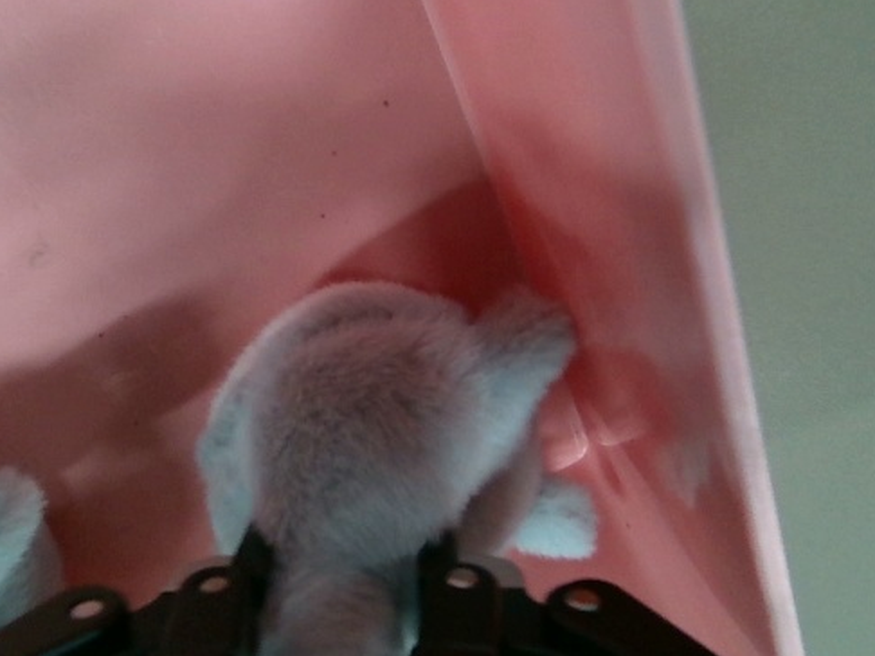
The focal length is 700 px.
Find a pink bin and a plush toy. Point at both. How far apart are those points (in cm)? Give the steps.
Pink bin: at (153, 85), depth ≈ 15.0 cm
Plush toy: at (369, 429), depth ≈ 13.5 cm
Difference in the image plane ≈ 8.5 cm
Depth difference = 15.0 − 13.5 = 1.5 cm
Straight-line distance = √(difference in the image plane² + depth difference²) = √(8.5² + 1.5²) = 8.6 cm
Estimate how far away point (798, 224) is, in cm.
18.5
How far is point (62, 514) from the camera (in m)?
0.207
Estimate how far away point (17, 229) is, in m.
0.163
